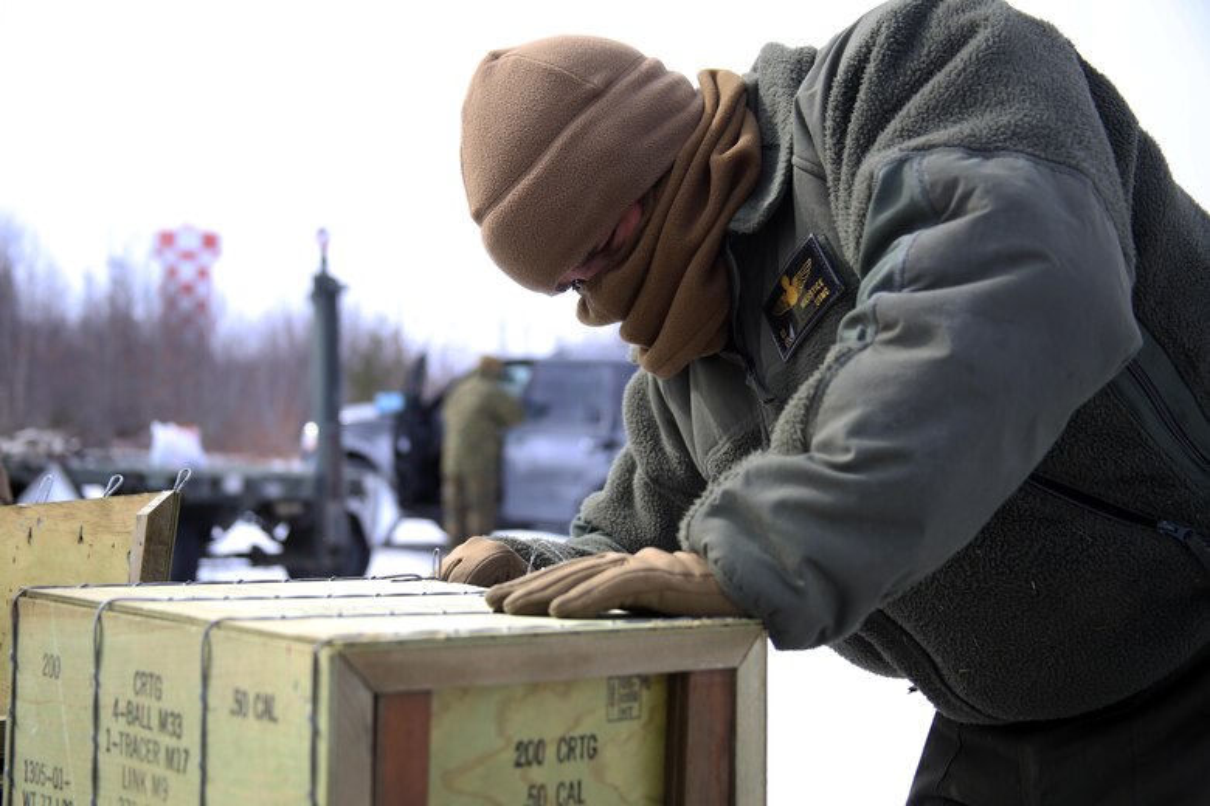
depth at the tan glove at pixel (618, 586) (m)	1.625
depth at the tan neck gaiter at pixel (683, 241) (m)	1.838
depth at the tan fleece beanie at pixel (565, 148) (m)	1.852
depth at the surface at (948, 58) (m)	1.711
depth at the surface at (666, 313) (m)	1.871
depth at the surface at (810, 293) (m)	1.788
